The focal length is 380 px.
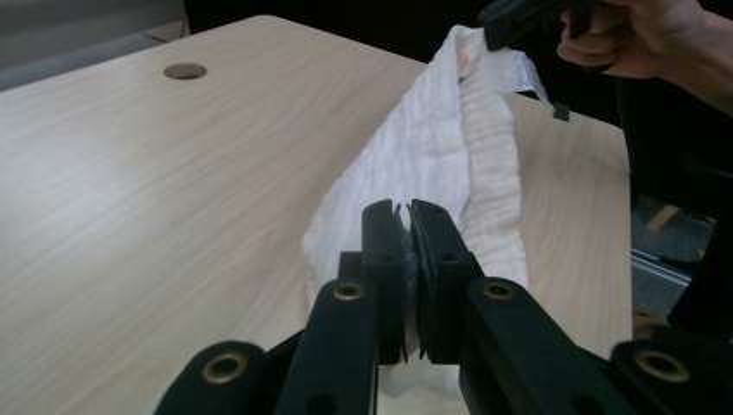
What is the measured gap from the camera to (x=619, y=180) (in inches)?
15.53

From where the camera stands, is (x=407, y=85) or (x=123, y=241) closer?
(x=123, y=241)

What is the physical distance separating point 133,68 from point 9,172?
0.206 metres

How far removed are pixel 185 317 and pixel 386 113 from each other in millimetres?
307

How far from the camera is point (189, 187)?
31.1cm

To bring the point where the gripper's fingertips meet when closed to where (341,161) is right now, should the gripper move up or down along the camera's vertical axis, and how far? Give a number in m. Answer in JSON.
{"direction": "up", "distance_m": 0.052}

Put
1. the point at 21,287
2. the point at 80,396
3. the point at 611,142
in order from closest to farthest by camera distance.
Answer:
the point at 80,396 → the point at 21,287 → the point at 611,142

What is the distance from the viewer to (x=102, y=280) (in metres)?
0.239

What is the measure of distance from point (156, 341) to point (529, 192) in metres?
0.328

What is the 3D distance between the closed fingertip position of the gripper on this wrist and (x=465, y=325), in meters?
0.044

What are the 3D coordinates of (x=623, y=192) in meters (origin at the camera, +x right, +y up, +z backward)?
(0.261, 0.015, -0.379)

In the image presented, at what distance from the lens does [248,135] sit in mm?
375

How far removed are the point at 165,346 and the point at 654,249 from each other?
1.510 meters

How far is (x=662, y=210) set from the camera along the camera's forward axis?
52.14 inches

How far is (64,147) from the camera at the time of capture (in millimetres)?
329

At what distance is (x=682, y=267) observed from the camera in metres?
1.216

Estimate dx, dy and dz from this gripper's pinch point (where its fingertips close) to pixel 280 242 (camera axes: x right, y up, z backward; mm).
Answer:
(-74, -19, -166)

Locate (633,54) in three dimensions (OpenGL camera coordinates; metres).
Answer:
(0.220, 0.127, -0.307)

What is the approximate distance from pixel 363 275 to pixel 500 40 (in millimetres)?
241

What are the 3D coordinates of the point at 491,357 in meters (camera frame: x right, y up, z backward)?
(0.020, -0.024, -0.060)

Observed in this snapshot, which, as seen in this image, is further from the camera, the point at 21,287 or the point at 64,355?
the point at 21,287

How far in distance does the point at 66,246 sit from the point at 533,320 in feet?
0.992

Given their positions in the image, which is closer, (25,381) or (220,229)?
(25,381)

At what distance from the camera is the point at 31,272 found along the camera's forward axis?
238 mm

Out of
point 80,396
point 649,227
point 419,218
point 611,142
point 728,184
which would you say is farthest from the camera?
point 649,227

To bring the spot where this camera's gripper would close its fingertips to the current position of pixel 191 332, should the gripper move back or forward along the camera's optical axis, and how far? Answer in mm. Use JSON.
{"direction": "forward", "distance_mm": 108}

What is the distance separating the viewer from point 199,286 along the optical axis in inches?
9.66
